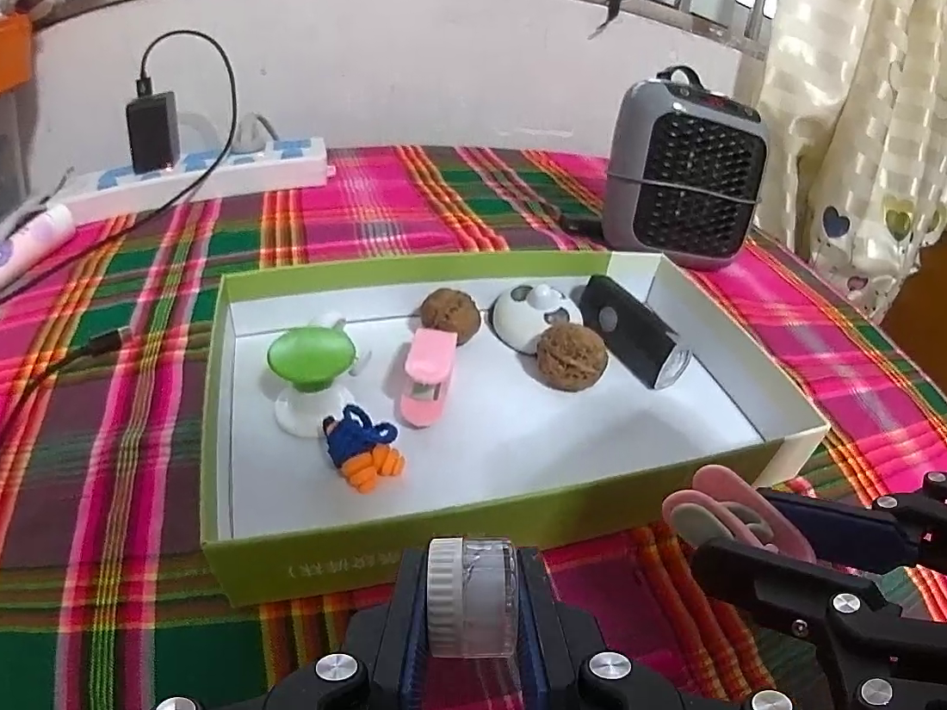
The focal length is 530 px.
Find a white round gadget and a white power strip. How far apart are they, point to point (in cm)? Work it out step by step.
White round gadget: pixel (471, 576), depth ≈ 10.3 cm
White power strip: pixel (289, 164), depth ≈ 36.9 cm
Difference across the image ≈ 28.0 cm
Depth difference = 36.9 - 10.3 = 26.6 cm
Total distance = √(difference across the image² + depth difference²) = √(28.0² + 26.6²) = 38.6 cm
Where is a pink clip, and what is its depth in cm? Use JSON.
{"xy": [428, 367], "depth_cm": 19.9}
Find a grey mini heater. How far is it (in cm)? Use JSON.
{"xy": [686, 164], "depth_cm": 29.3}
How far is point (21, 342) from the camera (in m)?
0.22
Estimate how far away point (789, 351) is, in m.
0.30
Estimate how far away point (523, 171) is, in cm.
47.1
